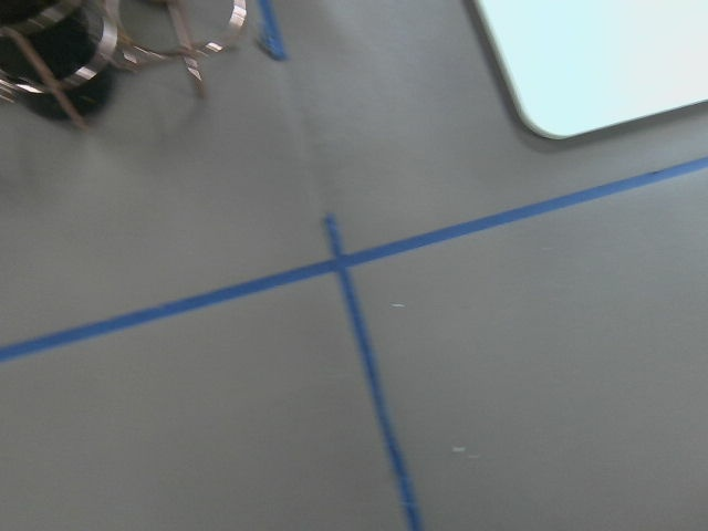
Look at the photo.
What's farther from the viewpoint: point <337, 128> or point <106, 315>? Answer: point <337, 128>
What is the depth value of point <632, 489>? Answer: 39.8cm
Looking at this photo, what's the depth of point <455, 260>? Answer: 40.9cm
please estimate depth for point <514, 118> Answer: 44.6cm
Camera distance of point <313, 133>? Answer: 40.8cm
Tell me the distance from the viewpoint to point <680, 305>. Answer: 44.1cm
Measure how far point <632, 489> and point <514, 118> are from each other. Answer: 31.5cm
